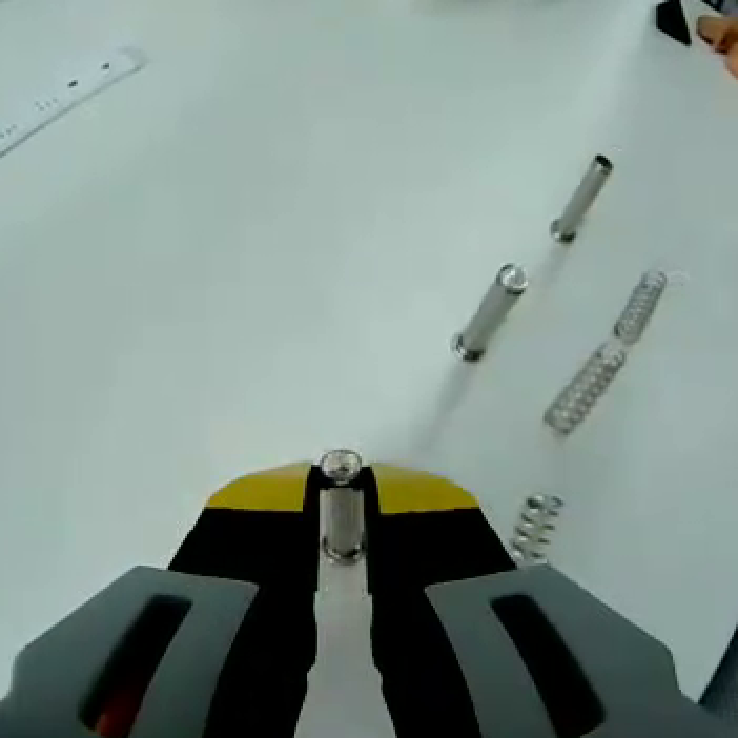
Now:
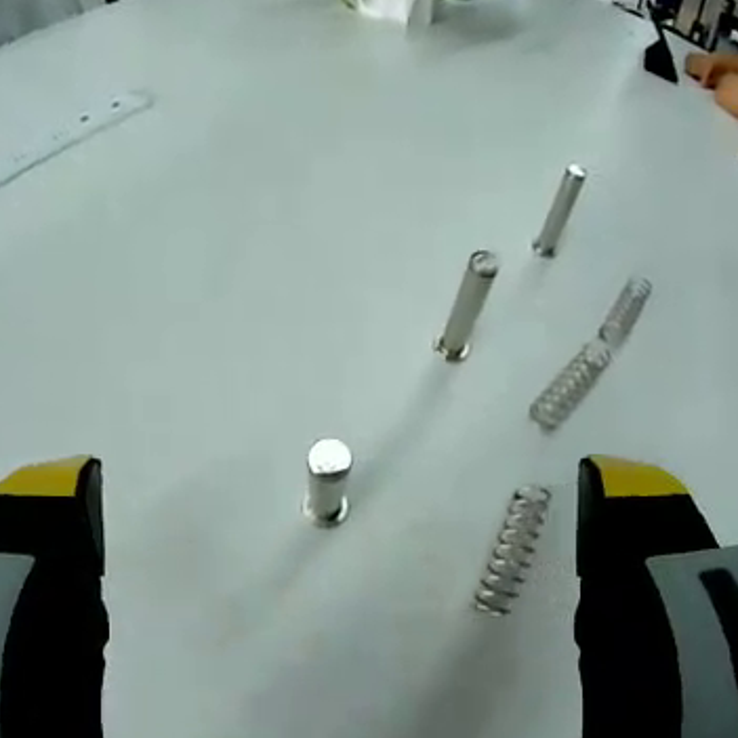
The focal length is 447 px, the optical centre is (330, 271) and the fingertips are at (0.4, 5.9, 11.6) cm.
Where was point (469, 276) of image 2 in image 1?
[496, 289]
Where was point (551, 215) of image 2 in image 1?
[573, 202]
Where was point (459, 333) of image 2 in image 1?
[480, 336]
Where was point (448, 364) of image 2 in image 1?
[466, 364]
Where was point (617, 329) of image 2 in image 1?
[632, 325]
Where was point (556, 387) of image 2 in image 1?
[571, 391]
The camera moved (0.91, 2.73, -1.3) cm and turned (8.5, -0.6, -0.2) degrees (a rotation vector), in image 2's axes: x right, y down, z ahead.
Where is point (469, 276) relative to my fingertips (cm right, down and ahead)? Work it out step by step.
In image 1: (496, 289)
Lens distortion: small
With the camera's turn undone = (496, 289) rotated by (-8.5, 0.6, 0.2) degrees = (504, 357)
Parallax in y = 357 - 276 = 81 px
Pixels from centre = 357 - 271 = 86 px
Depth = (focal length · move down - pixels from centre · move ahead) / parallax = (447 · 2.73 - 86 · (-1.3)) / 81 = (1220.31 - (-111.8)) / 81 = 1332.11 / 81 = 16.4 cm
Right of the camera ≈ 5.3 cm
Down from the camera ≈ 0.2 cm
Offset = (right, down, depth) - fingertips = (5.3, 0.2, 16.4) - (0.4, 5.9, 11.6) = (4.9, -5.7, 4.8) cm
Between the fingers? no
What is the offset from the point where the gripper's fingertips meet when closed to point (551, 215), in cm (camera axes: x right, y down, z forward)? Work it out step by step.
In image 1: (573, 202)
Lens distortion: significant, but it mostly cancels in the depth
With the camera's turn undone = (573, 202) rotated by (-8.5, 0.6, 0.2) degrees = (576, 270)
Parallax in y = 270 - 215 = 55 px
Pixels from centre = 270 - 271 = -1 px
Depth = (focal length · move down - pixels from centre · move ahead) / parallax = (447 · 2.73 - (-1) · (-1.3)) / 55 = (1220.31 - 1.3) / 55 = 1219.01 / 55 = 22.2 cm
Right of the camera ≈ 12.1 cm
Down from the camera ≈ -3.1 cm
Offset = (right, down, depth) - fingertips = (12.1, -3.1, 22.2) - (0.4, 5.9, 11.6) = (11.7, -9.0, 10.6) cm
Between the fingers? no
